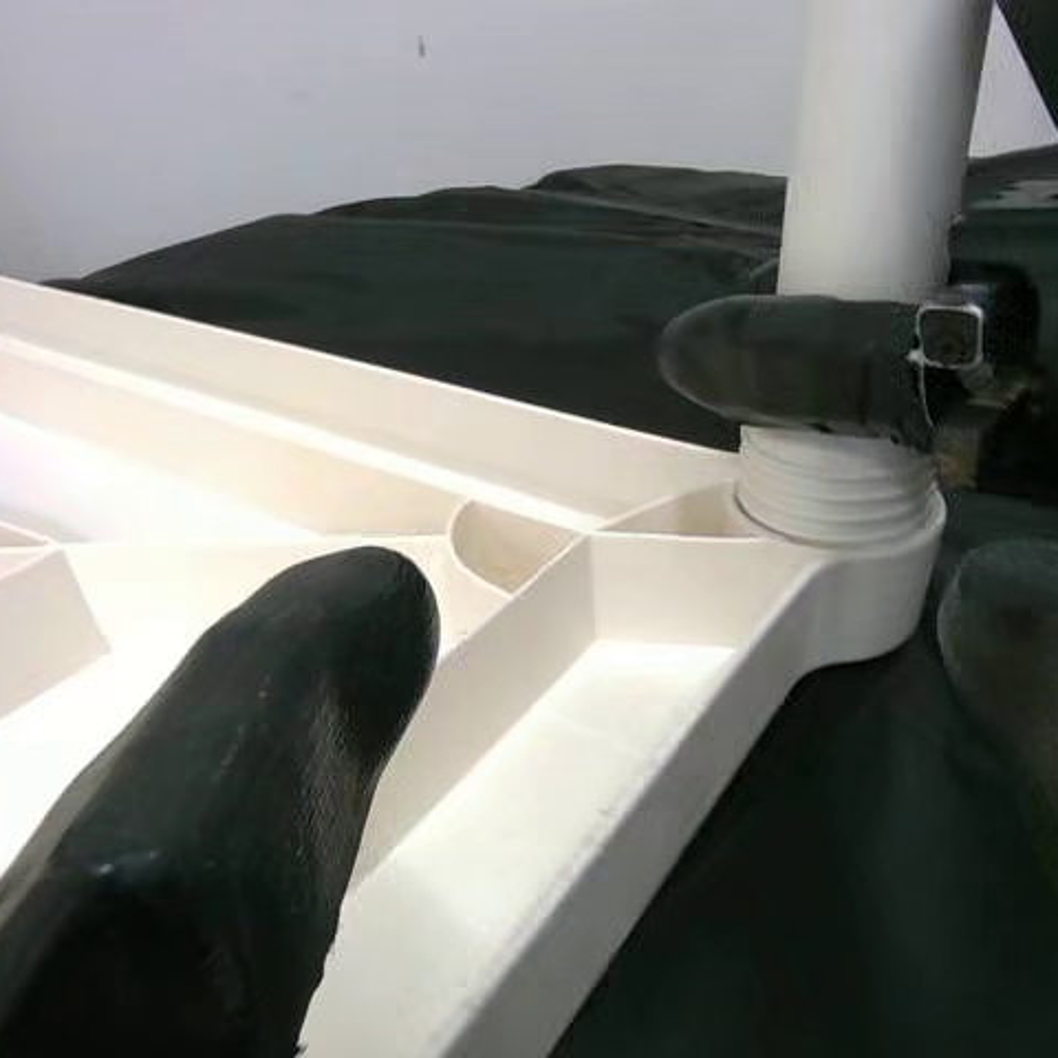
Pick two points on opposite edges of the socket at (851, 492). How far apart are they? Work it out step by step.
True size ≈ 4.9 cm
Edge pixels: (737, 477), (936, 504)
Size in pixels = √((936 - 737)² + (504 - 477)²) = 201 px
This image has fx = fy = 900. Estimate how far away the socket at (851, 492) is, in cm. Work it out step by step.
Depth = focal length × true size / size in pixels = 900 × 4.9 / 201 = 21.9 cm
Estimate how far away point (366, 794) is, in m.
0.085
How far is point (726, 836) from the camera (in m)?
0.195
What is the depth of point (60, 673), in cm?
21.6
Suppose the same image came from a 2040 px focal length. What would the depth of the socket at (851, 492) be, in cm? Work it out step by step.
Depth = focal length × true size / size in pixels = 2040 × 4.9 / 201 = 49.7 cm
